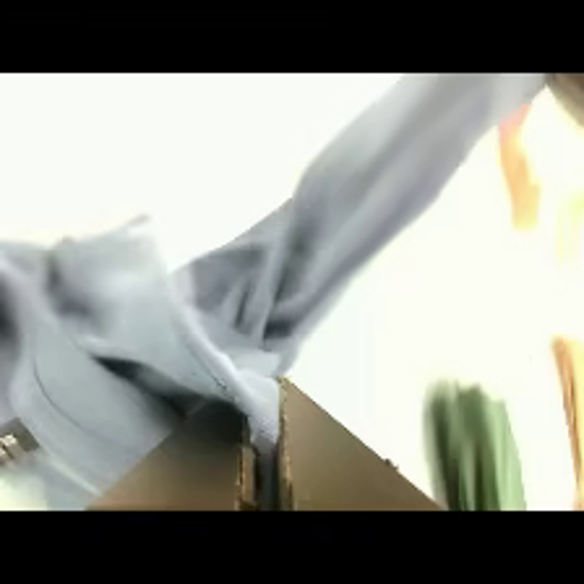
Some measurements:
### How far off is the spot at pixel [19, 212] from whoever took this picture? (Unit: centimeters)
38.9

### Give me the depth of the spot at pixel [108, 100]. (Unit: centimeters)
44.3

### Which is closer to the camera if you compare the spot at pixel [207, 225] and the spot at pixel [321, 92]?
spot at pixel [207, 225]

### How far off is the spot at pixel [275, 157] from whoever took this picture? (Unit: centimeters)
60.1

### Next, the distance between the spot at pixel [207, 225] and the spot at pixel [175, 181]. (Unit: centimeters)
4.5

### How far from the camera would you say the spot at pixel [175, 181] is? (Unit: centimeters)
49.5

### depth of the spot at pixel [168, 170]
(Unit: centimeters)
48.9

